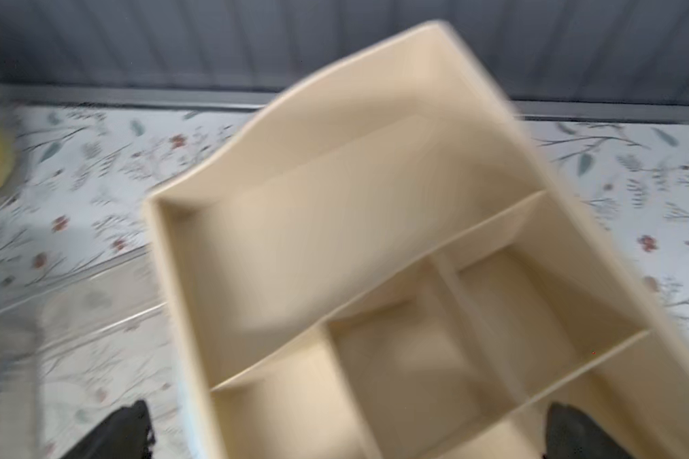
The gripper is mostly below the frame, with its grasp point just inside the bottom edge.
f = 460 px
<question>Tell me the sideways offset of the beige organizer at <402, 292> relative to the end effector. [inches]</question>
<answer>right by 0.8</answer>
<question>How far should the end effector advance along its axis to be level with the beige organizer at <402, 292>, in inches? Just the number.</question>
<answer>3.7</answer>
